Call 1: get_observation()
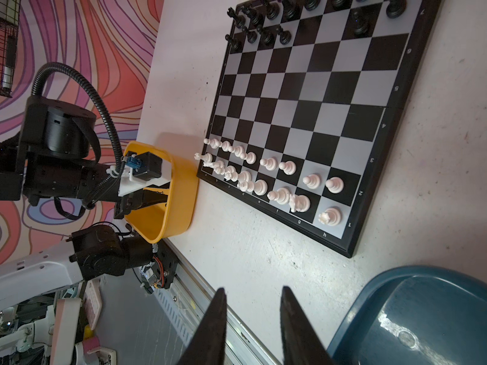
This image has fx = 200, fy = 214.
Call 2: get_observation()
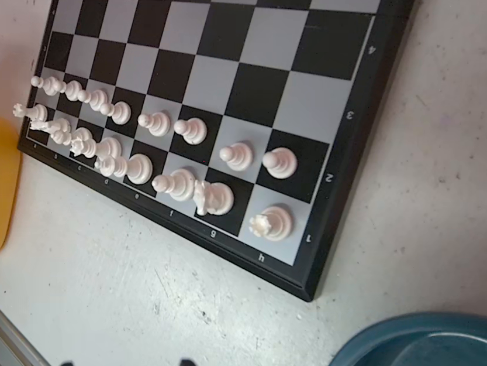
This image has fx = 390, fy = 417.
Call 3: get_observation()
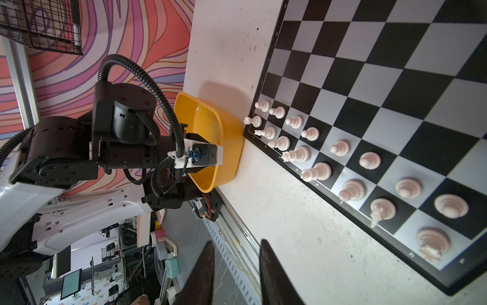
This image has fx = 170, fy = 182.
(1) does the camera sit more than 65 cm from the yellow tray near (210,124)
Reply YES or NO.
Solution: NO
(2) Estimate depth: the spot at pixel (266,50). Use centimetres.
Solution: 29.0
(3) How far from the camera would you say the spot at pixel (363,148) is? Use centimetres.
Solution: 17.6
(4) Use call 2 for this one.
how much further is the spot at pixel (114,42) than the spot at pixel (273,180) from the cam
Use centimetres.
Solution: 4.9
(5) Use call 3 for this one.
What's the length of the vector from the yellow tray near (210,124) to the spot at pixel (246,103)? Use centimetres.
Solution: 13.7
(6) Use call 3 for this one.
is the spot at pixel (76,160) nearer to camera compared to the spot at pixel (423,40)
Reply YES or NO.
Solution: NO
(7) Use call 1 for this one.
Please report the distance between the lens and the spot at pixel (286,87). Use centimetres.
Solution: 26.7
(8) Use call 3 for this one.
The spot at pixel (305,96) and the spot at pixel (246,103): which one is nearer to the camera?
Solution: spot at pixel (305,96)
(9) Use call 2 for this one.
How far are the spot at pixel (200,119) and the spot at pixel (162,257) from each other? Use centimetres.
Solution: 9.9
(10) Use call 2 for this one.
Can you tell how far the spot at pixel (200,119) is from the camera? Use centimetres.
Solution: 25.7
